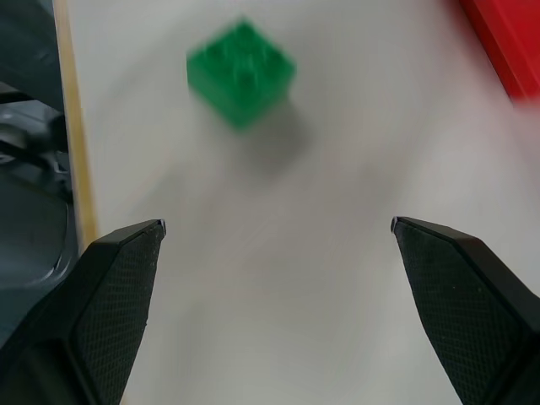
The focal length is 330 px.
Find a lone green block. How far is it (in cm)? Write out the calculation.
Pixel: (240, 73)
Edge pixels: (206, 43), (275, 104)
Apparent size = √((275 − 206)² + (104 − 43)²) = 92 px
Real size ≈ 4.1 cm
Depth = focal length × real size ÷ apparent size = 330 × 4.1 ÷ 92 = 14.7 cm
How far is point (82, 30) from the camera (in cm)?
15.9
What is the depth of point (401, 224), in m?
0.103
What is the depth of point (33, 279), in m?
0.298
